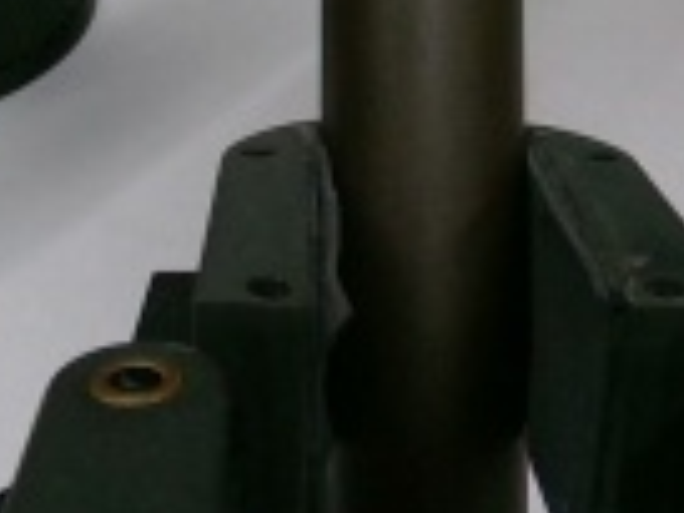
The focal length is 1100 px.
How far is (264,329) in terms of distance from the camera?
0.075 m

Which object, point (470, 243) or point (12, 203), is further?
point (12, 203)

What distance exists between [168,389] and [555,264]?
3.2 cm

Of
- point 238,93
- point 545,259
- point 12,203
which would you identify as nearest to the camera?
point 545,259

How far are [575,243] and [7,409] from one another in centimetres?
14.3

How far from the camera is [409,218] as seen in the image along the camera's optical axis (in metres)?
0.090

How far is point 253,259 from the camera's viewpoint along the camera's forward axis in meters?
0.080

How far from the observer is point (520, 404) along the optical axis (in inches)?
3.76

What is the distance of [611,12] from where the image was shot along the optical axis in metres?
0.270

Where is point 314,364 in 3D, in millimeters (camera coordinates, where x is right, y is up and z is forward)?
(-2, -7, 76)

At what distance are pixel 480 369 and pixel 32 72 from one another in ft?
0.628

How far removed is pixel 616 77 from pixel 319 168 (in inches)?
6.98

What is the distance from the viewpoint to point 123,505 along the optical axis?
62 millimetres

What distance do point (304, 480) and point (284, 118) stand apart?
177 mm

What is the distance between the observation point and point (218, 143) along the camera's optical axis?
24.3 cm

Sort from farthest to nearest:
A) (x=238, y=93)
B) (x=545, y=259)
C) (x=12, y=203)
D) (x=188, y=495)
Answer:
(x=238, y=93), (x=12, y=203), (x=545, y=259), (x=188, y=495)

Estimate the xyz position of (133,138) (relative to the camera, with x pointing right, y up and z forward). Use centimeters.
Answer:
(-4.7, 2.7, 24.4)

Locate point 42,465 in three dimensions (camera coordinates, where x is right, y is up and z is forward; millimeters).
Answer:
(-18, -12, 65)

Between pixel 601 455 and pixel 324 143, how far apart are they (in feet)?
0.117

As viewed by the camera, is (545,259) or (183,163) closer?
(545,259)

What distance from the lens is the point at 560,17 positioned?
0.885 ft

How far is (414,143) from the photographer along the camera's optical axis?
89 mm

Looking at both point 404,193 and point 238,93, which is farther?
point 238,93
